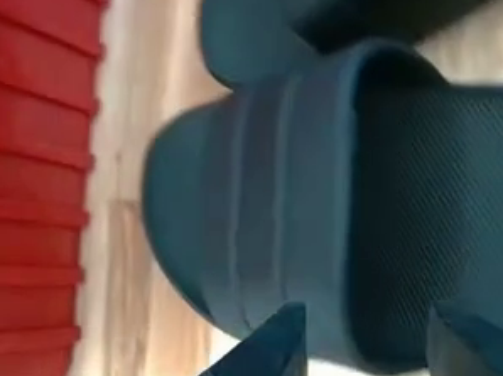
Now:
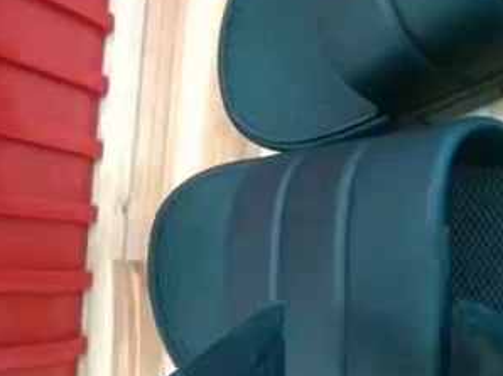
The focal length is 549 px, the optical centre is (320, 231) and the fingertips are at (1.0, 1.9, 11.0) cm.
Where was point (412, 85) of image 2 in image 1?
[342, 28]
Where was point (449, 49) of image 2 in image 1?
out of view
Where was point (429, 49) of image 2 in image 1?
out of view
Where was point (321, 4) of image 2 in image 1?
out of view
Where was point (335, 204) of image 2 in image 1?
[276, 130]
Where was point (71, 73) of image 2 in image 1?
[74, 38]
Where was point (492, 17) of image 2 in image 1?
out of view
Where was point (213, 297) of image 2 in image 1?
[192, 225]
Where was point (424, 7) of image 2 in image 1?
out of view
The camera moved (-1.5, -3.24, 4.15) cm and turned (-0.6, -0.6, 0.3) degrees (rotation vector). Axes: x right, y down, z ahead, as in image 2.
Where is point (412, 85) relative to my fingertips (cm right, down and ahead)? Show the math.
Match in image 1: (342, 28)
Lens distortion: small
Corrected for the turn = (342, 28) rotated by (0.6, 0.6, -0.3) degrees = (347, 21)
Parallax in x = 347 − 412 = -65 px
Pixels from centre = 347 − 320 = 27 px
Depth = (focal length × move right − pixels from centre × move ahead) ÷ parallax = (549 × (-1.5) − 27 × 4.15) ÷ (-65) = (-823.5 − 112.05) ÷ (-65) = -935.55 ÷ (-65) = 14.4 cm
Right of the camera = (x − centre x) × depth ÷ focal length = (412 − 320) × 14.4 ÷ 549 = 2.4 cm
Down from the camera = (y − centre y) × depth ÷ focal length = (85 − 231) × 14.4 ÷ 549 = -3.8 cm
Offset = (right, down, depth) − fingertips = (2.4, -3.8, 14.4) − (1.0, 1.9, 11.0) = (1.4, -5.7, 3.4) cm
Would the fingertips close on that exact spot? no
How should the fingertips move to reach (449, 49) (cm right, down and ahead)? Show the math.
Match in image 1: out of view, so can't triangulate
Depth ≈ 13.2 cm
Right of the camera = (x − centre x) × depth ÷ focal length = (449 − 320) × 13.2 ÷ 549 = 3.1 cm
Down from the camera = (y − centre y) × depth ÷ focal length = (49 − 231) × 13.2 ÷ 549 = -4.4 cm
Offset = (right, down, depth) − fingertips = (3.1, -4.4, 13.2) − (1.0, 1.9, 11.0) = (2.1, -6.3, 2.2) cm
Would the fingertips close on that exact spot? no
